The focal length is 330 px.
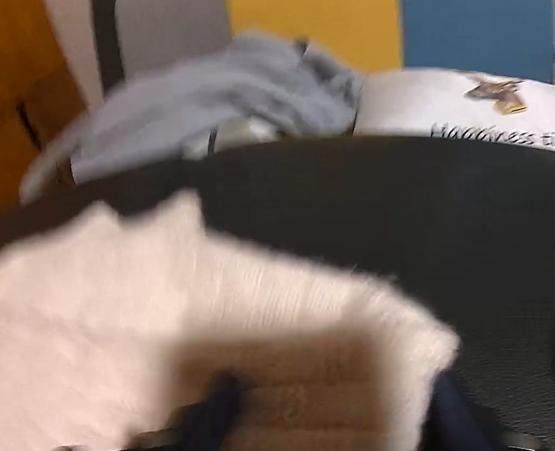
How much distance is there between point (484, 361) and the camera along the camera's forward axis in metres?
0.122

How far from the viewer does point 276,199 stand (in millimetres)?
246

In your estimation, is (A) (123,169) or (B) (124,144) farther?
(B) (124,144)

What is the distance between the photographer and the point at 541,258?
0.149m

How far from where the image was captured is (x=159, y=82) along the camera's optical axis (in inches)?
28.57

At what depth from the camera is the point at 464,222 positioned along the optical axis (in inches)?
7.27

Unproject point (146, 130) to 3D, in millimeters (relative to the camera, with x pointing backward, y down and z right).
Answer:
(-611, -197, -265)

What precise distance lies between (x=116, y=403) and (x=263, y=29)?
0.771 meters

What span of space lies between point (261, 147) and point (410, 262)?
0.190 metres

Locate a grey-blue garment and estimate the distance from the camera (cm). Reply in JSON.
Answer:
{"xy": [229, 91], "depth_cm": 58.0}

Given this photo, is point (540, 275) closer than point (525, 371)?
No

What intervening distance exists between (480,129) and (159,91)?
0.643 meters

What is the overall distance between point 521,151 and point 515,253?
0.126 m

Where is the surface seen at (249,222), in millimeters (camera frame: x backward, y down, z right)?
(-236, -2, -20)

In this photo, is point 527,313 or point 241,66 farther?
point 241,66

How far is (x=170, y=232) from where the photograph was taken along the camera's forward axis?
221 mm

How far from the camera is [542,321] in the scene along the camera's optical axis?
12.4 centimetres

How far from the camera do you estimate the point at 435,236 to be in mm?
183

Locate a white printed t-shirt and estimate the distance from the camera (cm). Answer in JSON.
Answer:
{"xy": [487, 117], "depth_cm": 41.4}
